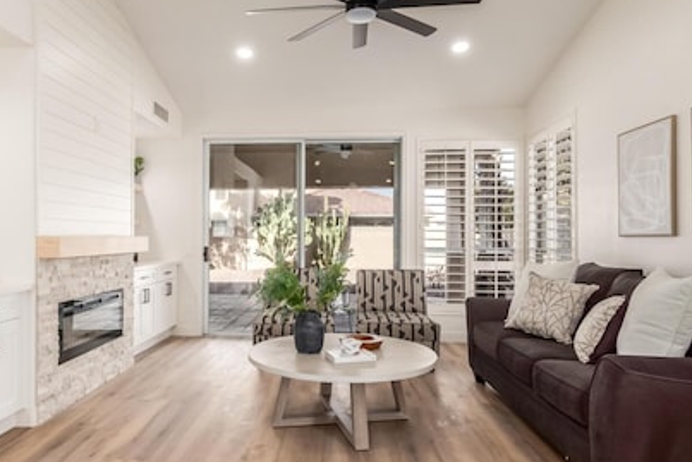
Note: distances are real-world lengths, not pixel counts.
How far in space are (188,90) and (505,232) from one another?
3883mm

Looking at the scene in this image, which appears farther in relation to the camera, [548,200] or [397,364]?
[548,200]

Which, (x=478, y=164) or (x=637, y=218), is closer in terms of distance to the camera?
(x=637, y=218)

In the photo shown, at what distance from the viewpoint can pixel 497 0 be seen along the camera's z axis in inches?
175

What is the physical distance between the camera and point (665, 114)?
3.64m

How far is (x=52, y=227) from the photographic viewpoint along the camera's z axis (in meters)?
3.34

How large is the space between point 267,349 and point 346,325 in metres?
2.46

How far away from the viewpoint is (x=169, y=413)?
135 inches

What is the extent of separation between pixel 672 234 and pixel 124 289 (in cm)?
422

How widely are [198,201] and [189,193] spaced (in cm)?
15

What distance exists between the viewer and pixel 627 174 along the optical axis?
13.2ft

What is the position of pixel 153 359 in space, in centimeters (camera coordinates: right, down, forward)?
(-188, 126, 486)

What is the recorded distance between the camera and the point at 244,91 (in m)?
5.64

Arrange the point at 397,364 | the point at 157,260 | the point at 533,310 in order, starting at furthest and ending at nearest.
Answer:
the point at 157,260, the point at 533,310, the point at 397,364

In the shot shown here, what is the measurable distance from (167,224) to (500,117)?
4.06 metres

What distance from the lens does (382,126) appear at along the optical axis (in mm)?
6036

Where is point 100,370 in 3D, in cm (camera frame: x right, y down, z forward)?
(-198, 112, 396)

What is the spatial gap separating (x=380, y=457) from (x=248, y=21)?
3.74 metres

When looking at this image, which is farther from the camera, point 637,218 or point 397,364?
point 637,218

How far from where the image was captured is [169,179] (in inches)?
236

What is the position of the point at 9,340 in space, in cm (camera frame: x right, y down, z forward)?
(-207, 68, 297)

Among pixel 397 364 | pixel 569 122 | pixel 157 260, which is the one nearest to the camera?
pixel 397 364

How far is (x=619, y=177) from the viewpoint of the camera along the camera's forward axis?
4.16 m
